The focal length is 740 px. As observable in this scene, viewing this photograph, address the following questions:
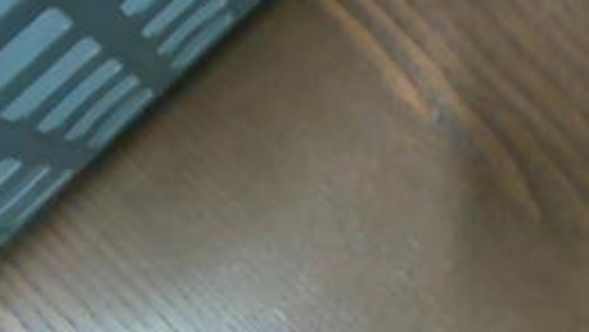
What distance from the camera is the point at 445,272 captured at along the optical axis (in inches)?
11.35

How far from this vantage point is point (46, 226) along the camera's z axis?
1.001 ft

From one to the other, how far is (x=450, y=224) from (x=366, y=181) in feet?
0.124

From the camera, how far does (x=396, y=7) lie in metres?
0.307

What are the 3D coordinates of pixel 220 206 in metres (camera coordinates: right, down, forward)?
(-0.027, 0.016, 0.301)

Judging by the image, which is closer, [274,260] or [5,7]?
[5,7]

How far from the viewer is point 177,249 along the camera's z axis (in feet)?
0.982

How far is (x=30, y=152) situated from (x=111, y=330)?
10.7cm

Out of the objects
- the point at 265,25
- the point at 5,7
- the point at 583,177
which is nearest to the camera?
the point at 5,7

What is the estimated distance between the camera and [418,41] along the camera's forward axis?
11.96 inches

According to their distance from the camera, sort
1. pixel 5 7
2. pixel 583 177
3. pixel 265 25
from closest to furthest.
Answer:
pixel 5 7, pixel 583 177, pixel 265 25

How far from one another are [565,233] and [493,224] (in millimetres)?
31

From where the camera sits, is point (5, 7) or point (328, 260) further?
point (328, 260)

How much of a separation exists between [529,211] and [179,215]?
5.46 inches

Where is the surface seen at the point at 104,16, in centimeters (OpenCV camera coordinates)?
(-4.1, -3.3, 18.0)

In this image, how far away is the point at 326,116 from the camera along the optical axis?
0.302m

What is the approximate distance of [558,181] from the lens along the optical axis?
290 mm

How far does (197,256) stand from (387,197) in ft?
0.252

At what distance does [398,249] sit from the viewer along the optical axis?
0.957 feet

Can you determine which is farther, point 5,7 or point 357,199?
point 357,199

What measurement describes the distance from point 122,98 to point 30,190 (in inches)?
1.50

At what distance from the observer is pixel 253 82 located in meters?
0.307

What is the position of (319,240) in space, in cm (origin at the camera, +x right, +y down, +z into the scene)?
(1.1, 3.0, 29.5)
